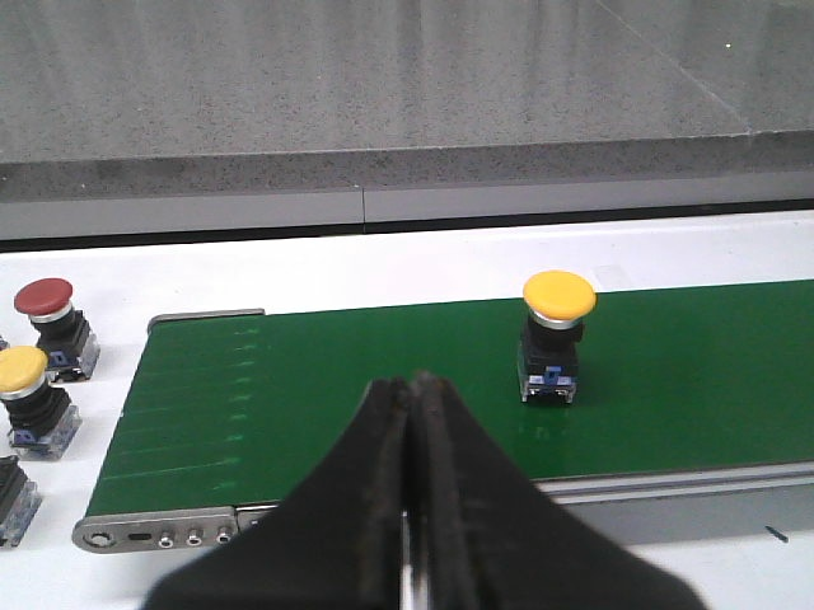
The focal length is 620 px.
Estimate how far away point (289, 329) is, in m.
0.427
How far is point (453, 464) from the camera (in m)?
0.083
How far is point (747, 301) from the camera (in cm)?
43.9
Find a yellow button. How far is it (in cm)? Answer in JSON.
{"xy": [561, 295], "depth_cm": 34.0}
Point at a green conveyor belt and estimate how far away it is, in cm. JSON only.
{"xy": [696, 375], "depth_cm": 38.5}
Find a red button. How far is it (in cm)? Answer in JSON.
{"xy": [43, 298], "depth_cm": 44.3}
